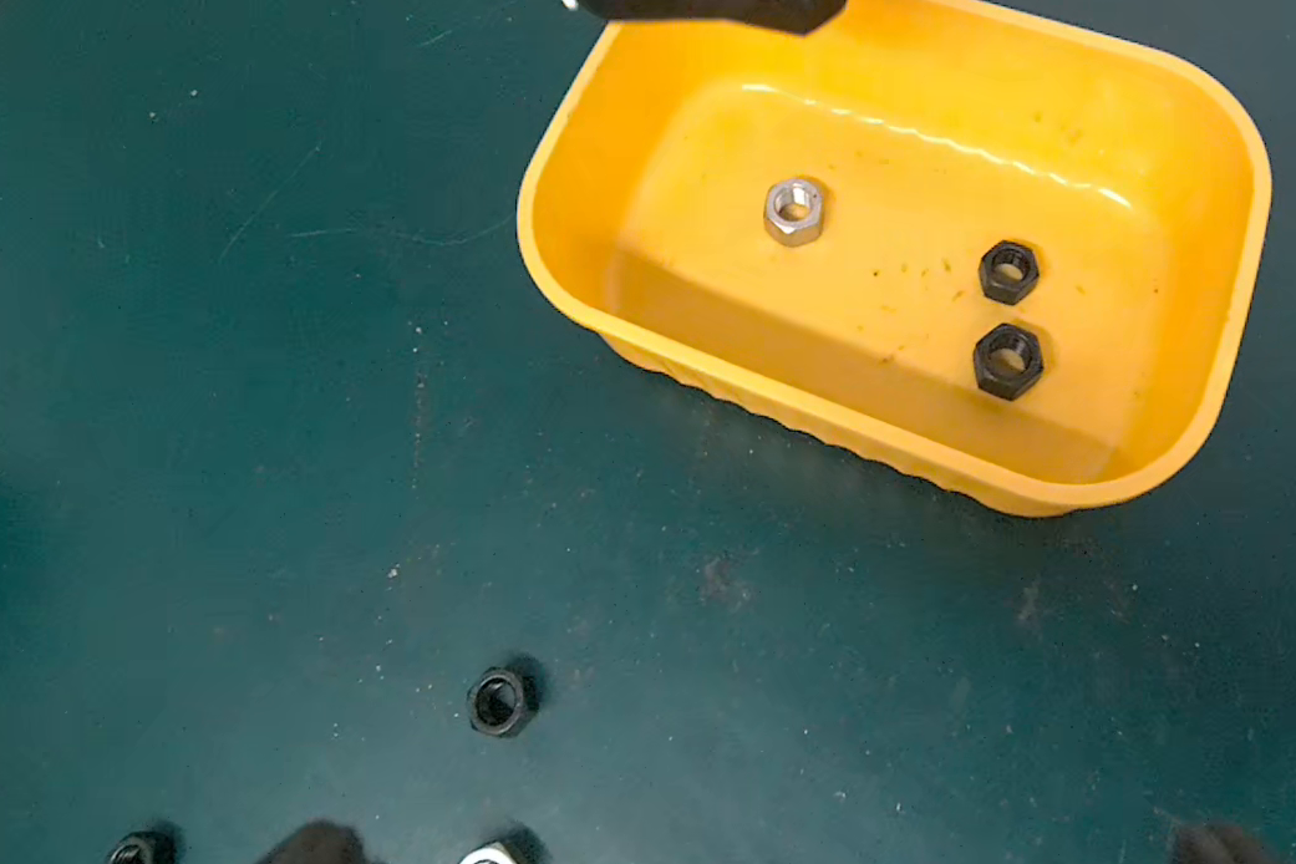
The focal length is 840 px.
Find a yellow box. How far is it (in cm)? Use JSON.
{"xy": [977, 125], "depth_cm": 36.3}
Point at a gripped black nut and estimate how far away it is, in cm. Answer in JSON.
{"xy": [504, 690], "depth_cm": 30.6}
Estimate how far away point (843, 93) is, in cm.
38.1
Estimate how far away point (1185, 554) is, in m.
0.306
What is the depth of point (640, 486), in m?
0.333
